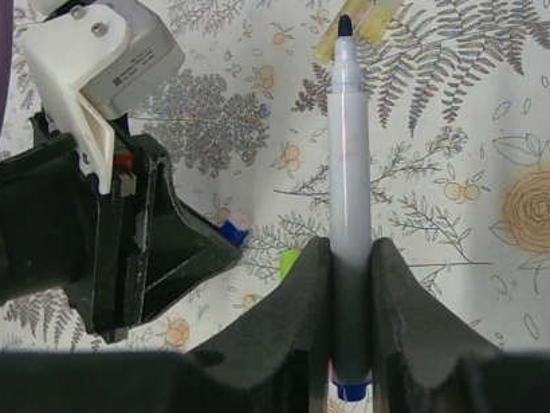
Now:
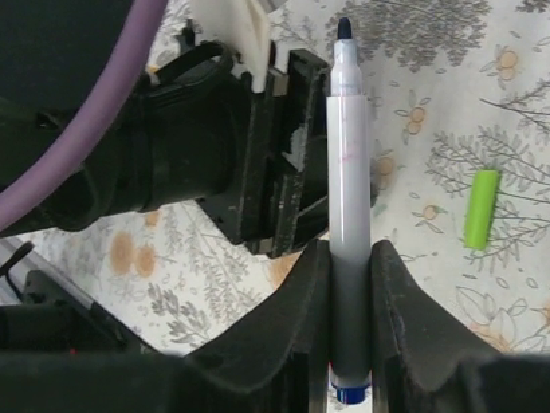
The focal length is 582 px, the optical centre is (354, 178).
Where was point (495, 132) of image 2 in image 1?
[292, 216]
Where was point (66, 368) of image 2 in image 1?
on the gripper
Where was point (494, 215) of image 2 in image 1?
hidden
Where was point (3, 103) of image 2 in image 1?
moved
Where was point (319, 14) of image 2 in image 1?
hidden
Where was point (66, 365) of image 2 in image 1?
on the gripper
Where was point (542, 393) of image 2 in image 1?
on the gripper
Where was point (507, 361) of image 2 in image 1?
on the gripper
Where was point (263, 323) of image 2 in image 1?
on the gripper
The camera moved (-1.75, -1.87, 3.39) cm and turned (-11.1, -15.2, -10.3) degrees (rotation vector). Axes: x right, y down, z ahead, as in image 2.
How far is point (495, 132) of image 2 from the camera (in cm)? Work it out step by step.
Match in image 1: (292, 216)
Lens distortion: small
With the camera's turn undone = (292, 216) rotated by (11.1, 15.2, 10.3) degrees = (452, 105)
Disparity in x = 452 - 495 = -43 px
Pixels from centre = 452 - 354 = 98 px
Depth = (focal length × move right - pixels from centre × move ahead) / disparity = (582 × (-1.75) - 98 × 3.39) / (-43) = (-1018.5 - 332.22) / (-43) = -1350.72 / (-43) = 31.4 cm
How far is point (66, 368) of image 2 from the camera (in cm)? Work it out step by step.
Match in image 1: it moves with the camera, so can't triangulate
Depth ≈ 3.4 cm
